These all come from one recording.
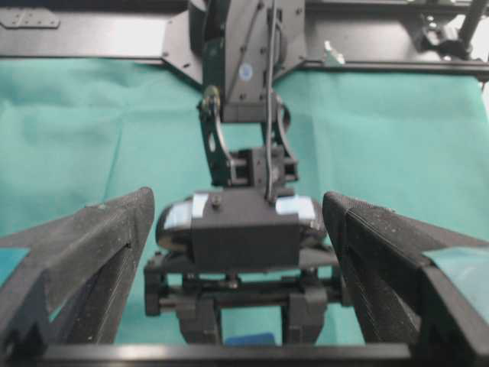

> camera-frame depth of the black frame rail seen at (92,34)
approximately 73.0 centimetres
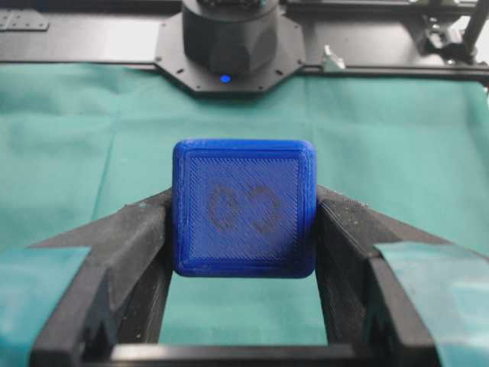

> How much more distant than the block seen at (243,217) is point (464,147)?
approximately 42.3 centimetres
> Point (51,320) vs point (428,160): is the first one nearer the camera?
yes
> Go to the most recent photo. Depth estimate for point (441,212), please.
approximately 52.6 centimetres
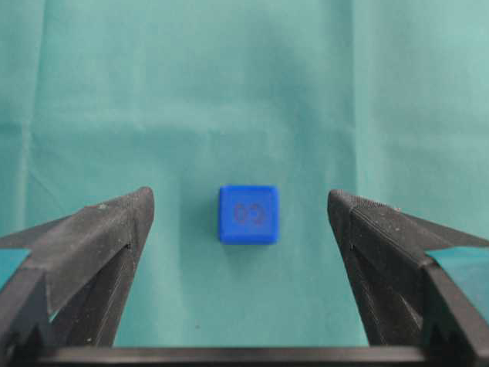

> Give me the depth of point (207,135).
approximately 36.6 centimetres
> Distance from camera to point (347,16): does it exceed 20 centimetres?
yes
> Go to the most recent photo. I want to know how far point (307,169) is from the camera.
approximately 36.6 centimetres
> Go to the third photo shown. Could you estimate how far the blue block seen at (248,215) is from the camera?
approximately 31.6 centimetres
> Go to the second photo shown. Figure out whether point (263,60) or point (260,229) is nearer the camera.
point (260,229)
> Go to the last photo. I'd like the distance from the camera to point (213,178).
approximately 36.1 centimetres
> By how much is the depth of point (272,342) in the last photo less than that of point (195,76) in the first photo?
29.6 centimetres
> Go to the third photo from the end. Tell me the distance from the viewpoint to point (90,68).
approximately 66.3 centimetres
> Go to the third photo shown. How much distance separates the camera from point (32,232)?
approximately 11.5 centimetres
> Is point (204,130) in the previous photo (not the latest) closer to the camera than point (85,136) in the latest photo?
no
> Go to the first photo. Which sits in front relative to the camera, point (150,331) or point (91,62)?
point (150,331)
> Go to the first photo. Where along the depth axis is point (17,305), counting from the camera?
approximately 8.9 centimetres
